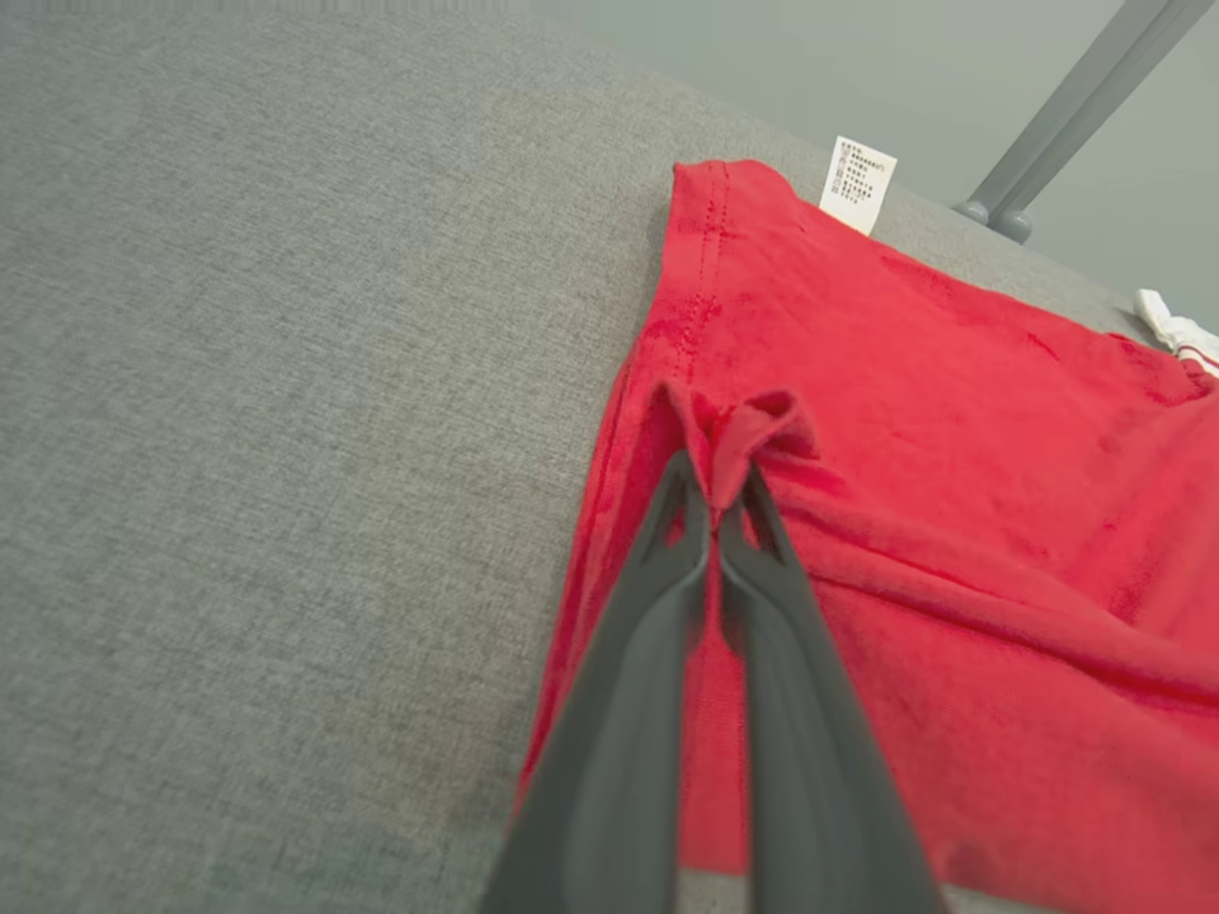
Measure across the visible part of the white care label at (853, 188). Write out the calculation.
Actual span ~ 2.9 cm
Edge pixels: (842, 221), (867, 148)
Span in the image = sqrt((867 - 842)**2 + (221 - 148)**2) = 77 px
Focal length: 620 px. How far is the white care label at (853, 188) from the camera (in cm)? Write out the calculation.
Depth = focal length * actual span / span in the image = 620 * 2.9 / 77 = 23.4 cm
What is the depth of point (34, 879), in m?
0.087
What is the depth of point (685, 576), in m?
0.075
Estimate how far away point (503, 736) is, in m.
0.117
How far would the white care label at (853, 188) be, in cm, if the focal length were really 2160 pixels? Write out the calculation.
Depth = focal length * actual span / span in the image = 2160 * 2.9 / 77 = 81.4 cm
